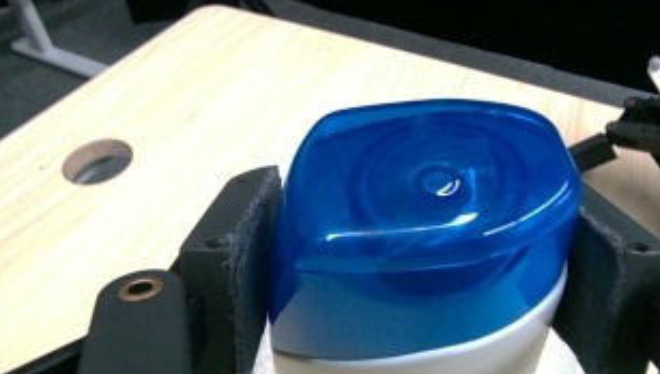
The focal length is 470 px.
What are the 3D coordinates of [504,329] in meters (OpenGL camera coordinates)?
(0.028, -0.023, -0.074)

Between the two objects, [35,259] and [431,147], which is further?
[35,259]

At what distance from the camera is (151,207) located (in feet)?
1.070

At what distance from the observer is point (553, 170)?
7.5 centimetres

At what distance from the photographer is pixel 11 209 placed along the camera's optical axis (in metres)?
0.327

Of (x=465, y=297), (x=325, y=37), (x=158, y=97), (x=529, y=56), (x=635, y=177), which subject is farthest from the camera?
(x=529, y=56)

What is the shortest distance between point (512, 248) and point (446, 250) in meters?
0.010

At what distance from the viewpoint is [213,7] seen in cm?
51.5

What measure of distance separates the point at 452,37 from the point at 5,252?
1382mm

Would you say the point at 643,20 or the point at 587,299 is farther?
the point at 643,20

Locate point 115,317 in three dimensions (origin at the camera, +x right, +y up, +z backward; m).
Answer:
(-0.028, -0.017, -0.063)

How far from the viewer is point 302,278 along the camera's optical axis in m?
0.073

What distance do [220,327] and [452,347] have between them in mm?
37

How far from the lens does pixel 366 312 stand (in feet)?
0.240

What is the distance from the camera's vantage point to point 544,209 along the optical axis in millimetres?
70

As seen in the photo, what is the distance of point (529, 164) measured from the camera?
76mm

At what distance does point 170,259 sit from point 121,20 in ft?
5.594

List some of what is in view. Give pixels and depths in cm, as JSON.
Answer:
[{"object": "shampoo bottle", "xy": [422, 267], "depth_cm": 6.9}]
